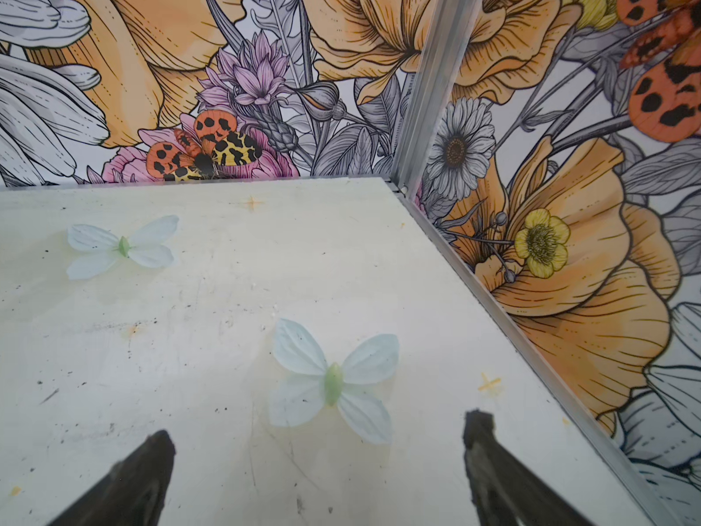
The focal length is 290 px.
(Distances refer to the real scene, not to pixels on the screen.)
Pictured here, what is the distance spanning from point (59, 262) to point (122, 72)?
0.683ft

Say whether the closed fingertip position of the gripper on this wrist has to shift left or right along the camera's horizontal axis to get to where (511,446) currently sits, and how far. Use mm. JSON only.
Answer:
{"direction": "right", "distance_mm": 121}

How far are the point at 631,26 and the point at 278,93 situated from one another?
330 millimetres

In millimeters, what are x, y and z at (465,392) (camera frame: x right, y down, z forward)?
(86, 93, 231)

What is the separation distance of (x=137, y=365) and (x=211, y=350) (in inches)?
2.00

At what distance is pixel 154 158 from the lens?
37.2cm

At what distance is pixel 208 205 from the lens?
341mm

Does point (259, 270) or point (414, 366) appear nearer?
point (414, 366)

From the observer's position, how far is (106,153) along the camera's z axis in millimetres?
347

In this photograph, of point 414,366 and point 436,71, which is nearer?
point 414,366

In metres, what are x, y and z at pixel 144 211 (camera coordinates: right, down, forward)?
(-0.236, -0.054, 0.313)

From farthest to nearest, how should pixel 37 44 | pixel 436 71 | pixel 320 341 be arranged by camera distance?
pixel 436 71 → pixel 37 44 → pixel 320 341

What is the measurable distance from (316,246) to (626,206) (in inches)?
10.41

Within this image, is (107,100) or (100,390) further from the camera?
(107,100)

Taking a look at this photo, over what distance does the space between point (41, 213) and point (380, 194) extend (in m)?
0.398

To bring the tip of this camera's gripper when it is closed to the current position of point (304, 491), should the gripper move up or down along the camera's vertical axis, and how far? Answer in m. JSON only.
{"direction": "down", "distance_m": 0.070}

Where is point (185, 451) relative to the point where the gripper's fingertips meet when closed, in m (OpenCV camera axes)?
(-0.089, 0.053, 0.073)

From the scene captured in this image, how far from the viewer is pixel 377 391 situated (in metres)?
0.217

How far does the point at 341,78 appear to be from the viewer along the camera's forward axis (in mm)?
399

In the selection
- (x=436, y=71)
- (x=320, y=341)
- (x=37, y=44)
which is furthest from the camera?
(x=436, y=71)

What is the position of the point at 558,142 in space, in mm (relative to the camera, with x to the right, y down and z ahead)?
(192, -104, 303)

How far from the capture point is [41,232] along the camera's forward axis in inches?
10.41

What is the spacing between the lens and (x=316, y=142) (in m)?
0.441

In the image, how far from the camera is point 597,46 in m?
0.270

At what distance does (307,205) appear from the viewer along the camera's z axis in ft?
1.227

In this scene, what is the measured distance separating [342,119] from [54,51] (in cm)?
32.8

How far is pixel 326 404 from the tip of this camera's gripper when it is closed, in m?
0.118
